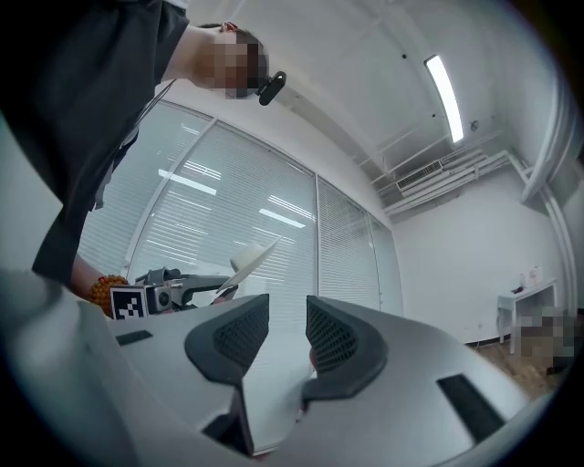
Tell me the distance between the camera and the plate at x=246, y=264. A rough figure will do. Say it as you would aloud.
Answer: twenty centimetres
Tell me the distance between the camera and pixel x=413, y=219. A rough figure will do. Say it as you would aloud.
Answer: two hundred thirty-two centimetres
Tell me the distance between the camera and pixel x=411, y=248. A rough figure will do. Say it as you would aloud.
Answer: two hundred nineteen centimetres
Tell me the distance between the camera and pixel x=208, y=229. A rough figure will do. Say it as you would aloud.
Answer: sixty-seven centimetres
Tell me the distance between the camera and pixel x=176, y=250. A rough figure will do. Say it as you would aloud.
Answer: fifty-four centimetres
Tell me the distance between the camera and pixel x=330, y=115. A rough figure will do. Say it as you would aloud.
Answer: one hundred sixty-seven centimetres
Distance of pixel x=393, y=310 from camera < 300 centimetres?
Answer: yes
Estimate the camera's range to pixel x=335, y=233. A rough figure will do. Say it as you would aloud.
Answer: one hundred twenty-eight centimetres
